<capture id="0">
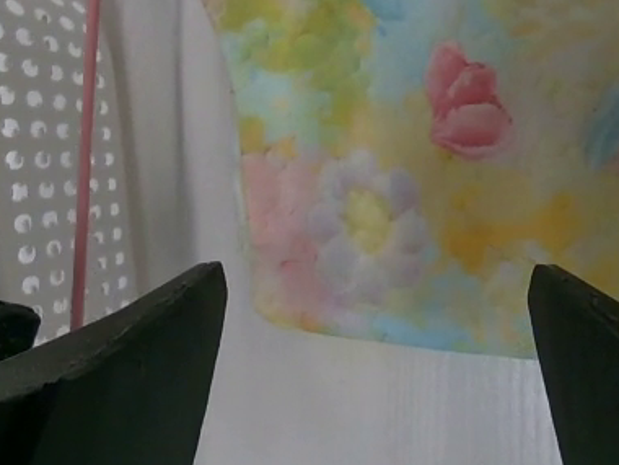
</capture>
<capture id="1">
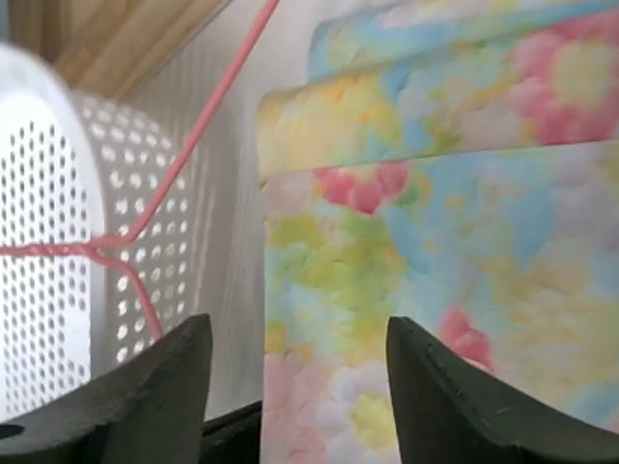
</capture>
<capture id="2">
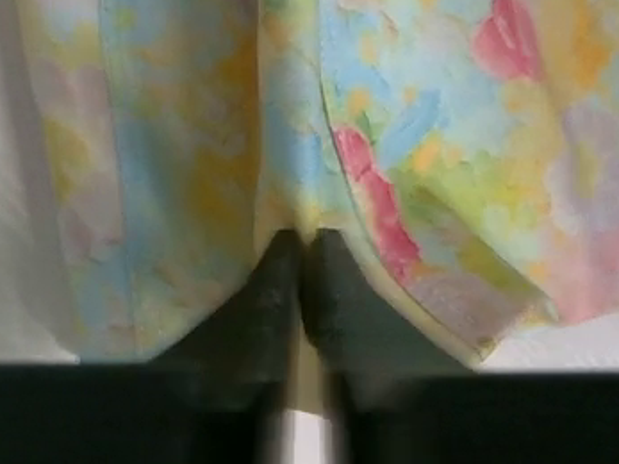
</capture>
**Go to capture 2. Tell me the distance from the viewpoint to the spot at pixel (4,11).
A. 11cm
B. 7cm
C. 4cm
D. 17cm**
D.

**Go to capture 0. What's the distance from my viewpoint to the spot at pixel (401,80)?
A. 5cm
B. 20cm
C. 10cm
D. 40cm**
B.

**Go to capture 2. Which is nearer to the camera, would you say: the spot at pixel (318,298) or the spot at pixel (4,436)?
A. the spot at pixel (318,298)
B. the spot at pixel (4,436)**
B.

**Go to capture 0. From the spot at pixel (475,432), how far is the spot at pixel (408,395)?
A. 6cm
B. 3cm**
B.

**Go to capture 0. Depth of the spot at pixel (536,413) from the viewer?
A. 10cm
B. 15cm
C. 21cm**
C.

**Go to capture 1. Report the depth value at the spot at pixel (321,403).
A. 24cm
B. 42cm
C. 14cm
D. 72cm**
A.

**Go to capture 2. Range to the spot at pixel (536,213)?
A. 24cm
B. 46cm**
A.

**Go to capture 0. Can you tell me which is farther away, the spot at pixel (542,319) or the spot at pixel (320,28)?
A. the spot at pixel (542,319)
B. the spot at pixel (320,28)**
B.

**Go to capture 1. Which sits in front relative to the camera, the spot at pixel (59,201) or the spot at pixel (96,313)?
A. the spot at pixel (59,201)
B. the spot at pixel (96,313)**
B.

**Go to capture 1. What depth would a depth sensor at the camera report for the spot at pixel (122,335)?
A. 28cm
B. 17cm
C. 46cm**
A.

